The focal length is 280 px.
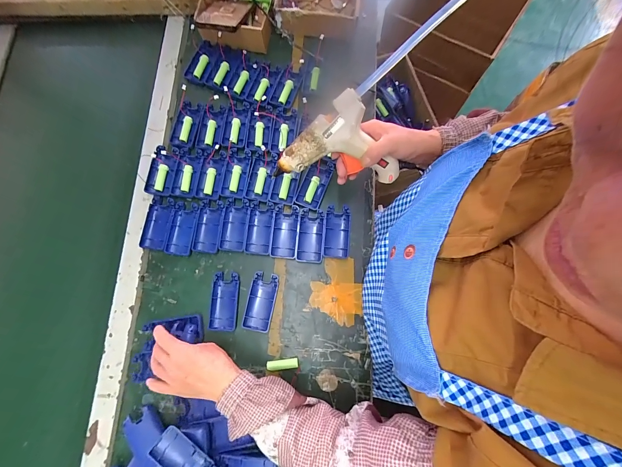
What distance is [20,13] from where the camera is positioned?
597 mm

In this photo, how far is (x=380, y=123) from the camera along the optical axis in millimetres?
390

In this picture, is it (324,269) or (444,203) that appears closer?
(444,203)

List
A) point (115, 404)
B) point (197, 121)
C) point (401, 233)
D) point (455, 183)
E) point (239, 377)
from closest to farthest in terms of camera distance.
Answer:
1. point (455, 183)
2. point (401, 233)
3. point (239, 377)
4. point (115, 404)
5. point (197, 121)

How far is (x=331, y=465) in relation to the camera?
1.014 ft

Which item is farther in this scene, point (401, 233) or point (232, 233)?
point (232, 233)

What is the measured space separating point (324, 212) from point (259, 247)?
130 millimetres

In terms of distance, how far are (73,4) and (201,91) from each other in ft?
1.094

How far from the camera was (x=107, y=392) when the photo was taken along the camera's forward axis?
1.451ft

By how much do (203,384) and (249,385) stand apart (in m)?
0.065

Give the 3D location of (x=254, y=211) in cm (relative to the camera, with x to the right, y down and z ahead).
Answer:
(-10.2, -4.0, 50.3)

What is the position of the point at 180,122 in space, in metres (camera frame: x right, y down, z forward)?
(-0.250, -0.213, 0.534)

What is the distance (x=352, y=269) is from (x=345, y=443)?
0.245 meters

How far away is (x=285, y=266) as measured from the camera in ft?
1.593

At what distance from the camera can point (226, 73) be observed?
563 millimetres

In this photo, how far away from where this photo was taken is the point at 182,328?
0.452 metres

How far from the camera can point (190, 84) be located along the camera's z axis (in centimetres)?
55.8

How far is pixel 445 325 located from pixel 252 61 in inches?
22.70

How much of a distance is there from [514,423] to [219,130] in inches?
22.44

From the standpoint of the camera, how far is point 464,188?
0.907 ft

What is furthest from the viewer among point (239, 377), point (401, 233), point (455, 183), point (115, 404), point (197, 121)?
point (197, 121)

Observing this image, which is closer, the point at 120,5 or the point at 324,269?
the point at 324,269

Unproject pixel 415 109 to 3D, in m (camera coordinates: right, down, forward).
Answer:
(0.295, -0.349, 0.783)
